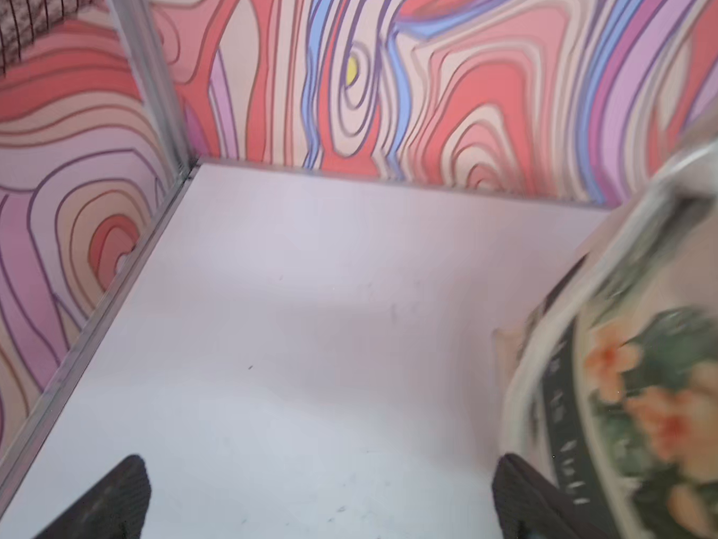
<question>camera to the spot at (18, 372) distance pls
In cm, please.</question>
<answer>about 32.8 cm</answer>
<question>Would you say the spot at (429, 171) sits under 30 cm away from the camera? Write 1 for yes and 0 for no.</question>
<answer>0</answer>
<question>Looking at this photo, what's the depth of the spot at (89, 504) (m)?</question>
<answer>about 0.068 m</answer>
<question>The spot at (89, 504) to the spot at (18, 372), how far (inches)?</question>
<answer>about 15.6 in</answer>
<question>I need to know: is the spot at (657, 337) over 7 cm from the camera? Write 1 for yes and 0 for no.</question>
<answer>1</answer>
